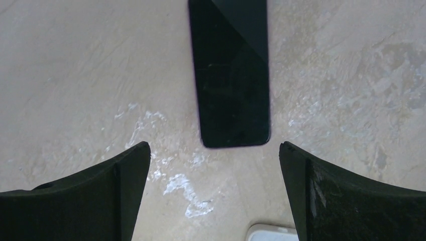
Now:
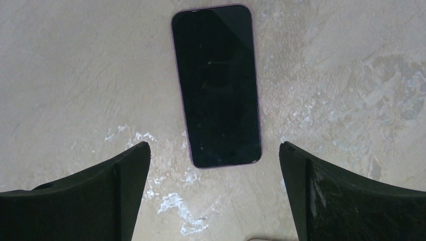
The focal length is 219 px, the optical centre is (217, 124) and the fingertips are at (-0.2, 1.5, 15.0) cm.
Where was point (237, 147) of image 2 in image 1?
[246, 128]
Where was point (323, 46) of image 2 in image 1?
[335, 32]
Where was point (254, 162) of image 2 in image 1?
[262, 145]
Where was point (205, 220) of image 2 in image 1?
[211, 203]
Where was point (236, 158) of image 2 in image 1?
[245, 140]
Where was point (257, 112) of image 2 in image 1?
[268, 94]
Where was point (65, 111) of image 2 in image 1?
[76, 87]
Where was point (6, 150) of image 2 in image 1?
[16, 125]
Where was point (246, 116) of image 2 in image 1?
[257, 98]
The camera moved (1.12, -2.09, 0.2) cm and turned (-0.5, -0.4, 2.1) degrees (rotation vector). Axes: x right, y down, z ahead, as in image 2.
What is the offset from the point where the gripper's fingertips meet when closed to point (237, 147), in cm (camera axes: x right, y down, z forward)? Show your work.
In image 1: (246, 128)
Lens distortion: small
With the camera's turn undone = (246, 128) rotated by (0.5, 0.4, -2.1) degrees = (248, 125)
Parallax in y = 125 - 147 = -22 px
Pixels from centre = 125 - 124 = 1 px
Depth = (focal length * move down - pixels from centre * move ahead) / parallax = (219 * (-2.09) - 1 * 0.2) / (-22) = (-457.71 - 0.2) / (-22) = -457.91 / (-22) = 20.8 cm
Right of the camera = (x - centre x) * depth / focal length = (237 - 217) * 20.8 / 219 = 1.9 cm
Down from the camera = (y - centre y) * depth / focal length = (147 - 124) * 20.8 / 219 = 2.2 cm
Offset = (right, down, depth) - fingertips = (1.9, 2.2, 20.8) - (-0.2, 1.5, 15.0) = (2.1, 0.7, 5.8) cm
Between the fingers? no
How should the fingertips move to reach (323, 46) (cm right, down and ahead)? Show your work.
In image 1: (335, 32)
Lens distortion: small
With the camera's turn undone = (335, 32) rotated by (0.5, 0.4, -2.1) degrees = (334, 25)
Parallax in y = 25 - 46 = -21 px
Pixels from centre = 25 - 124 = -99 px
Depth = (focal length * move down - pixels from centre * move ahead) / parallax = (219 * (-2.09) - (-99) * 0.2) / (-21) = (-457.71 - (-19.8)) / (-21) = -437.91 / (-21) = 20.9 cm
Right of the camera ~ 10.3 cm
Down from the camera ~ -7.5 cm
Offset = (right, down, depth) - fingertips = (10.3, -7.5, 20.9) - (-0.2, 1.5, 15.0) = (10.5, -9.0, 5.9) cm
Between the fingers? no
